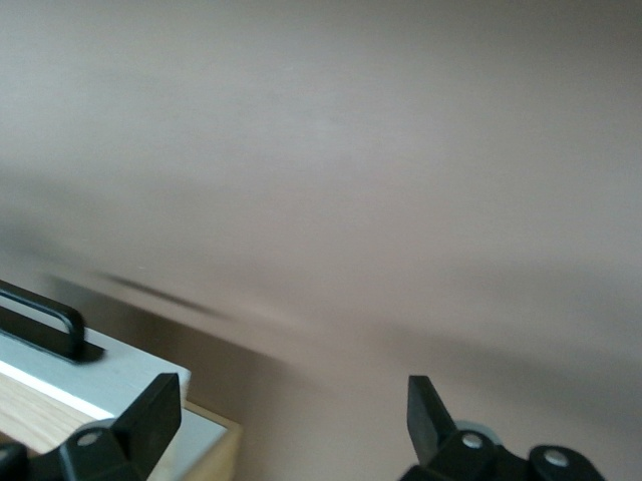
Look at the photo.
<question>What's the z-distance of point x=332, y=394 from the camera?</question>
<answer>41.1 centimetres.</answer>
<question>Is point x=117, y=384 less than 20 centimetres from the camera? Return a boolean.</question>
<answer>False</answer>
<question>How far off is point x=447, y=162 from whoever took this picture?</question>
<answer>34.7 centimetres.</answer>
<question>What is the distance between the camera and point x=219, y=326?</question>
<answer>44.3 centimetres.</answer>
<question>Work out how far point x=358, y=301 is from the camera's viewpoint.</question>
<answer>38.9 centimetres.</answer>
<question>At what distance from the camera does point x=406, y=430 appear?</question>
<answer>39.0 centimetres.</answer>
